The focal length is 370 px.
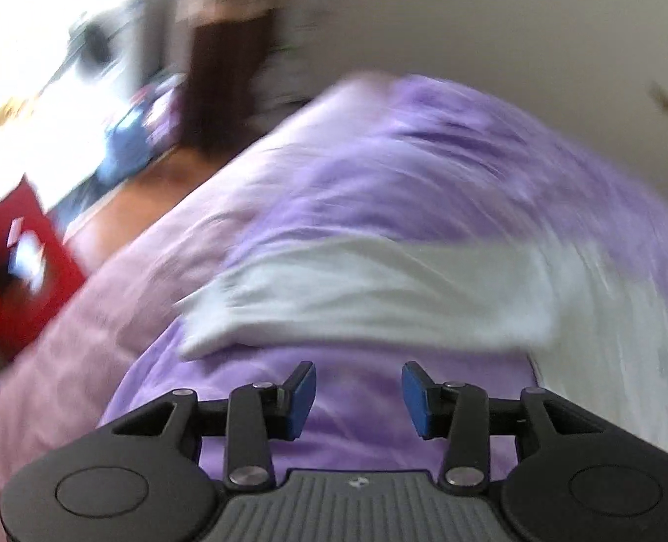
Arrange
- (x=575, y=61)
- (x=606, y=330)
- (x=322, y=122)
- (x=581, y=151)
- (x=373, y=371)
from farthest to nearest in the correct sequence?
(x=575, y=61) → (x=581, y=151) → (x=322, y=122) → (x=606, y=330) → (x=373, y=371)

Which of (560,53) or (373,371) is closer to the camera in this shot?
(373,371)

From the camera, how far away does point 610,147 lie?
4.929 ft

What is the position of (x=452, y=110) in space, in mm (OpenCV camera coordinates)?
(275, -385, 782)

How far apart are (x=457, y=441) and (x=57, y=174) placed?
1677 mm

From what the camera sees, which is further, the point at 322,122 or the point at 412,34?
the point at 412,34

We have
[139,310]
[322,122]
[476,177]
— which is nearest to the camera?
[139,310]

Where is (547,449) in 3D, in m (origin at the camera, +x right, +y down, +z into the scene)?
(0.043, 0.036, 0.059)

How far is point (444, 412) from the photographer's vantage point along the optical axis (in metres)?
0.094

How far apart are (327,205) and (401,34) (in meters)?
1.646

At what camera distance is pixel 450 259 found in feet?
1.488

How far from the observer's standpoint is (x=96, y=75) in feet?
4.553

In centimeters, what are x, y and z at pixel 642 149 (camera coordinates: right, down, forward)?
(169.1, -70.3, 141.5)

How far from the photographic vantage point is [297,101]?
167.5cm

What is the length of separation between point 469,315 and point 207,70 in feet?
4.533

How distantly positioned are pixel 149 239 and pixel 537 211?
67.1 centimetres

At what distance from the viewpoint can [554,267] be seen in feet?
1.680

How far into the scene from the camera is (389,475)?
59 mm

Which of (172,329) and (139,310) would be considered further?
(139,310)

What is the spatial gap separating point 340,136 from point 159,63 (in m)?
1.331

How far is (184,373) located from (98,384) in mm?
134

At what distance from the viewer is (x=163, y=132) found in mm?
1373

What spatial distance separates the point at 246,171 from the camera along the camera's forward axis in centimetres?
62.0
